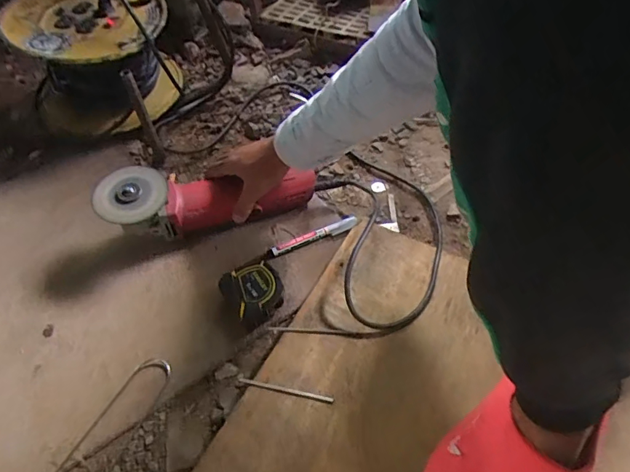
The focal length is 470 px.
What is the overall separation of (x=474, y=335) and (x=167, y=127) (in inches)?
23.83

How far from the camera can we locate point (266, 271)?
0.605m

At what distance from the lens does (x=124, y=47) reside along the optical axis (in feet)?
2.506

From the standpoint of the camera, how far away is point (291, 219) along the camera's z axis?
27.64 inches

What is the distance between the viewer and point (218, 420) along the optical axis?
0.548m

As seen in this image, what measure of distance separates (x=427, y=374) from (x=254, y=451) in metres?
0.206

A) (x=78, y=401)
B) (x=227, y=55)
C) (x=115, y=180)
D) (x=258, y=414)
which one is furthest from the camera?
(x=227, y=55)

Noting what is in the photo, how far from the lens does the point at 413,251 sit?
0.649 m

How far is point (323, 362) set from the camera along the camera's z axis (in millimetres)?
545

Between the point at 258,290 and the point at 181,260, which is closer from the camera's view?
the point at 258,290

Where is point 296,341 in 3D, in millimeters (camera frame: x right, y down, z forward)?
(-22, 125, 563)

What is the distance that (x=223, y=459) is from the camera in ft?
1.539

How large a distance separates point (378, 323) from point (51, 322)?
0.415 meters

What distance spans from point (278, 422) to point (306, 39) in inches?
29.94

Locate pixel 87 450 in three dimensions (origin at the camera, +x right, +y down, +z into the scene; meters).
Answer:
(-0.253, 0.239, 0.526)

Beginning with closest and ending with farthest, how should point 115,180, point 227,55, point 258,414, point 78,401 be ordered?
point 258,414
point 78,401
point 115,180
point 227,55

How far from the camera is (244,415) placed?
50.1 cm

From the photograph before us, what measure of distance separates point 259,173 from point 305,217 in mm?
106

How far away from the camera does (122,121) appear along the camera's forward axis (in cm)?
77.5

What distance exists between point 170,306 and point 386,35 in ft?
1.380

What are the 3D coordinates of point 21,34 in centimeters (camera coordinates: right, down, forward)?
(-46.9, -32.3, 75.7)

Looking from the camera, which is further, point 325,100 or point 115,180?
point 115,180

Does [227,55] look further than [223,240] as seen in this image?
Yes
